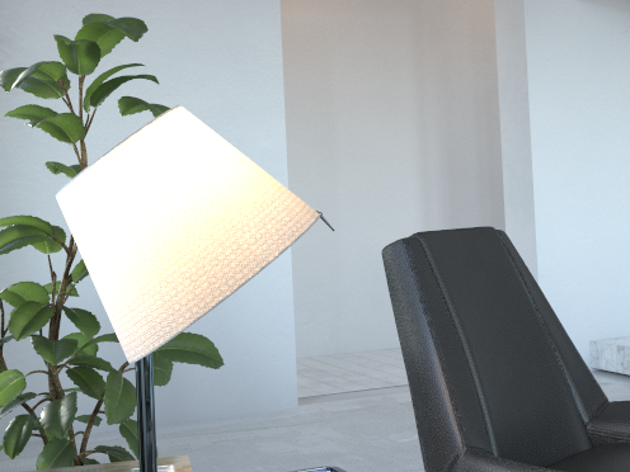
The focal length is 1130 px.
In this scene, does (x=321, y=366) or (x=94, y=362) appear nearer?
(x=94, y=362)

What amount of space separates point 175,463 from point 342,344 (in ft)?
16.6

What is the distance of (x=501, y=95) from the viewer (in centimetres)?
572

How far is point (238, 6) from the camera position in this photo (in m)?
4.96

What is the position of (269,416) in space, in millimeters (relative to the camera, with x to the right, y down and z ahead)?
(-188, 770, 4893)

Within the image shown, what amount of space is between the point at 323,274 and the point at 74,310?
445 cm

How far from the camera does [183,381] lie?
490 cm

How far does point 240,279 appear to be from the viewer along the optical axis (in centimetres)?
140

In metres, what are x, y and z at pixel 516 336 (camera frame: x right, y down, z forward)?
(0.42, 0.21, 2.33)

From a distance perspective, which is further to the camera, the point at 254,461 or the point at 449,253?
the point at 254,461

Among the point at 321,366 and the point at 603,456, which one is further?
the point at 321,366

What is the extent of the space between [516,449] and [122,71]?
3072 millimetres

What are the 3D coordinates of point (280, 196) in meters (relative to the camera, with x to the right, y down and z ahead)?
(-0.05, -0.05, 1.49)

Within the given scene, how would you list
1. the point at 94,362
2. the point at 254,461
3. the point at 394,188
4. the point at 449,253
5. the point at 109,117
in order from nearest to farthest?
the point at 449,253 → the point at 94,362 → the point at 254,461 → the point at 109,117 → the point at 394,188

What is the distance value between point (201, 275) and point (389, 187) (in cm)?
559

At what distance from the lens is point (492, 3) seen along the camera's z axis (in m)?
7.19

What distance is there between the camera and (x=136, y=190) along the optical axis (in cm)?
142

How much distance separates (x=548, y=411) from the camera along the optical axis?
7.59 feet

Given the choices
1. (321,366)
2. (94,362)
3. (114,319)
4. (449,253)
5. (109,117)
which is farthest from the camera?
(321,366)

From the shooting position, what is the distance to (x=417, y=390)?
7.09ft

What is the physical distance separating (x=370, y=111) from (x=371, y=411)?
2568mm

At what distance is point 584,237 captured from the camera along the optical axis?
219 inches

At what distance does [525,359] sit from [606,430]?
0.78 ft
